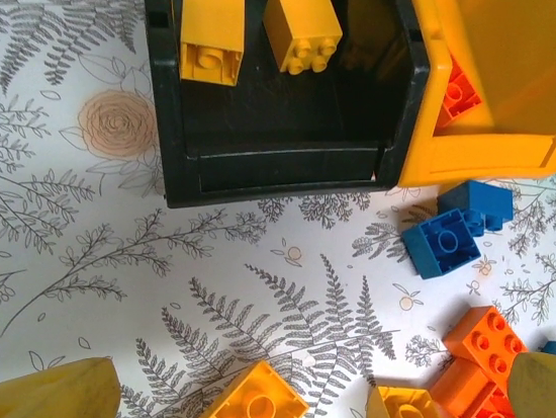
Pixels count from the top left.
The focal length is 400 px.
Operator: Is the blue brick near (440, 244) located left of the jaws in this frame? Answer yes or no.
Robot: No.
Operator: Looking at the picture, would you say the blue brick near (440, 244) is left or right of the black container near (274, 135)?
Robot: Right.
Operator: To reach the blue brick near (440, 244), does the yellow lego near (300, 21) need to go left or right, judging by the image?
Robot: Right.
Operator: Judging by the image, which way, down or up, should the yellow lego near (300, 21) go to reach the black container near (274, 135)?
Robot: Down.
